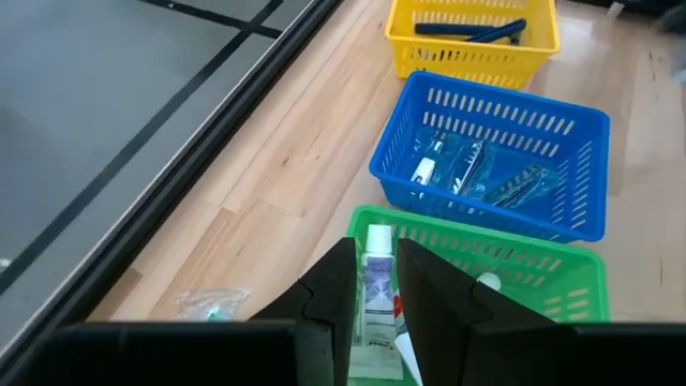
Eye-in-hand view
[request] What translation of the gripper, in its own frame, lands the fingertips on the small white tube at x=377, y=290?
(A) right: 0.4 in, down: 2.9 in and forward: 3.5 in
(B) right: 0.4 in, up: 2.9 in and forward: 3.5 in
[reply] A
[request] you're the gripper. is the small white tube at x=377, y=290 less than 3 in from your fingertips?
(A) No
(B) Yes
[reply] A
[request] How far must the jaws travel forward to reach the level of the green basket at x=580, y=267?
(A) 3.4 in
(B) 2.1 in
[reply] A
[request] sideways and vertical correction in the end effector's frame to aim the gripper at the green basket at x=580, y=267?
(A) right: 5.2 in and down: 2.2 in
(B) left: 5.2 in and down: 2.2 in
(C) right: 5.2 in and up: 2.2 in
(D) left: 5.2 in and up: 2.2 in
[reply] A
